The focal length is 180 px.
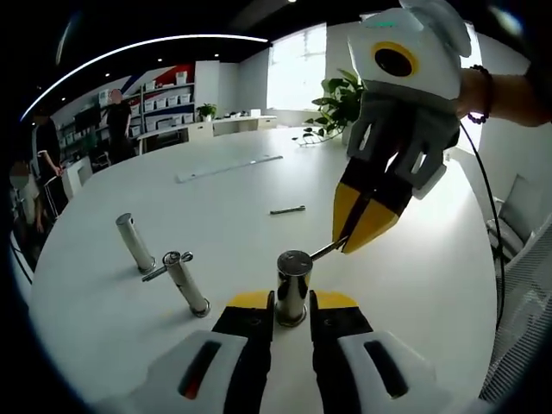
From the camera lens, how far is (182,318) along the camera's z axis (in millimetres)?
114

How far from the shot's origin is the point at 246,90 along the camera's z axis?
4.29 metres

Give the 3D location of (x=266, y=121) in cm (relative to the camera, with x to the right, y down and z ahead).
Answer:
(-37.7, -162.9, 305.0)

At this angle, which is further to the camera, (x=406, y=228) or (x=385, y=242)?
(x=406, y=228)

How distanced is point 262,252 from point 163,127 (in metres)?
4.48

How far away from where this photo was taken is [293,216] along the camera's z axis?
255 mm

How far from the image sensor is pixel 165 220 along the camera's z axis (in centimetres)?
23.1

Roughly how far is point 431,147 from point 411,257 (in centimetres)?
15.0

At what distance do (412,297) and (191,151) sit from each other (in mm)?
762

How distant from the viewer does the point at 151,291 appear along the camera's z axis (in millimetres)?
129

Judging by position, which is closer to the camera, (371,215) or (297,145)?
(371,215)

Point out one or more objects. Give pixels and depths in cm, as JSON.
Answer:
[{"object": "upright metal pin", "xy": [293, 285], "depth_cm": 9.4}]

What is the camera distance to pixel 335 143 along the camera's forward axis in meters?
0.77

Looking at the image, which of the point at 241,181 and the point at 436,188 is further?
the point at 436,188

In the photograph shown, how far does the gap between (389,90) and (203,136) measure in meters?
2.89

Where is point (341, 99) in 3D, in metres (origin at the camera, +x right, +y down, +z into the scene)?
(0.231, -0.469, 0.648)

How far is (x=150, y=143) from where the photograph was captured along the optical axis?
9.760 ft

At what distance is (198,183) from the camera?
13.64 inches
